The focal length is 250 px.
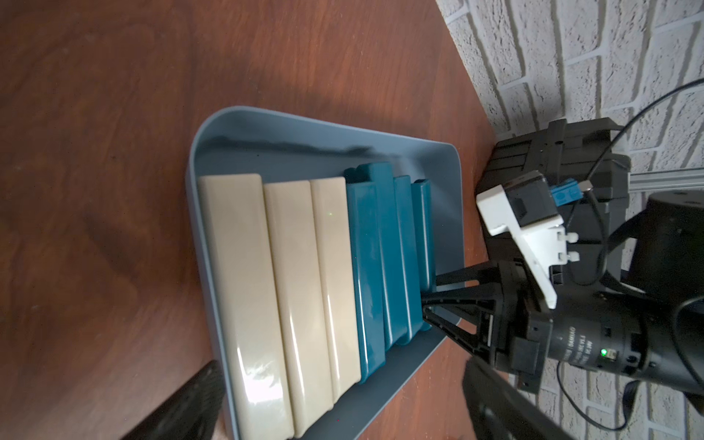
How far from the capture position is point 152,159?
0.116 meters

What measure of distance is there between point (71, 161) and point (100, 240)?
0.102 feet

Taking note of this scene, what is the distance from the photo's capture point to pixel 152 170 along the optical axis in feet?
0.379

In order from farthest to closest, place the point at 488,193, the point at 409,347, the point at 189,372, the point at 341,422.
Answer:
the point at 409,347 > the point at 488,193 > the point at 341,422 > the point at 189,372

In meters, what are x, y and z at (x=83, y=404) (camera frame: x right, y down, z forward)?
(-0.108, 0.069, 0.100)

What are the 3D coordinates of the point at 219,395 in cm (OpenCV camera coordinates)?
(-4.7, 5.9, 9.0)

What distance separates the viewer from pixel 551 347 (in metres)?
0.184

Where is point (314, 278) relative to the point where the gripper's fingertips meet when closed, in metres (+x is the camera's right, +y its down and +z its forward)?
(-0.019, -0.021, 0.046)

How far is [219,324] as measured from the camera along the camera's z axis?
0.345 feet

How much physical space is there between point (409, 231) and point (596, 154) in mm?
349

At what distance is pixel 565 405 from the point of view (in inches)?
23.26

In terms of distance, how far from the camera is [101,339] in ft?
0.340

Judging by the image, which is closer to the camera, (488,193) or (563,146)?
(488,193)

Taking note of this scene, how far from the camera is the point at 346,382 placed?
0.162 metres

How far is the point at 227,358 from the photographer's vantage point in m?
0.109

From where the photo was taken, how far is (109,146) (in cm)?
10.5

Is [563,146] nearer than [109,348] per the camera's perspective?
No

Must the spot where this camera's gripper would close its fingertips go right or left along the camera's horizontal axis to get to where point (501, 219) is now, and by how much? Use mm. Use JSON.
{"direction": "right", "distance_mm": 115}

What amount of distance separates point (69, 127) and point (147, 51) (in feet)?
0.151

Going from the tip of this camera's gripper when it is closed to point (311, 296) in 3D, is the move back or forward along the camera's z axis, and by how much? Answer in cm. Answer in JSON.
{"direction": "forward", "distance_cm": 4.4}

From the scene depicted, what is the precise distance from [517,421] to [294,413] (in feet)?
0.375

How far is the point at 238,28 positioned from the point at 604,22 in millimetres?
499

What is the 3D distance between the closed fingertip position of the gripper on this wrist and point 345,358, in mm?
73

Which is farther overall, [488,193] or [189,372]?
[488,193]

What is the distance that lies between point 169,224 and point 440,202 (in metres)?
0.262

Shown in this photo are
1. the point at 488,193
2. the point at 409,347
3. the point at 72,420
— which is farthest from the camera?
the point at 409,347

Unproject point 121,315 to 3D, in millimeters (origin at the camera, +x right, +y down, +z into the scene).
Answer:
(-100, 38, 108)
